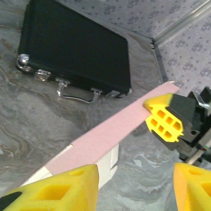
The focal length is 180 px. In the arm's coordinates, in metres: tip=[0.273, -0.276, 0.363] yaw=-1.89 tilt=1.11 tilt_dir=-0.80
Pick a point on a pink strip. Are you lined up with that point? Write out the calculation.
Pink strip: pixel (116, 133)
Spot straight below the gripper: (5, 189)
Gap right in the picture ~ 0.043 m
Gap up in the picture ~ 0.050 m
Picture right, in the arm's axes = (cos(yaw), sin(yaw)) = (cos(-1.89), sin(-1.89)) = (-0.314, -0.949)
Picture up, in the arm's axes = (-sin(yaw), cos(yaw)) = (0.949, -0.314)
Move = gap right * picture right + gap up * picture up = 0.043 * (-0.314, -0.949) + 0.050 * (0.949, -0.314) = (0.034, -0.057) m
Target = tip + move = (0.273, -0.276) + (0.034, -0.057) = (0.307, -0.333) m
Length of the move = sqrt(0.034**2 + (-0.057)**2) = 0.066 m
Lined up (within 0.02 m)? 0.066 >= 0.02, so no
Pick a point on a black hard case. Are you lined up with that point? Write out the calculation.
Black hard case: pixel (75, 46)
Spot straight below the gripper: (5, 189)
Gap right in the picture ~ 0.048 m
Gap up in the picture ~ 0.327 m
Picture right, in the arm's axes = (cos(yaw), sin(yaw)) = (cos(-1.89), sin(-1.89)) = (-0.314, -0.949)
Picture up, in the arm's axes = (-sin(yaw), cos(yaw)) = (0.949, -0.314)
Move = gap right * picture right + gap up * picture up = 0.048 * (-0.314, -0.949) + 0.327 * (0.949, -0.314) = (0.295, -0.148) m
Target = tip + move = (0.273, -0.276) + (0.295, -0.148) = (0.568, -0.424) m
Length of the move = sqrt(0.295**2 + (-0.148)**2) = 0.330 m
Lined up (within 0.02 m)? 0.330 >= 0.02, so no
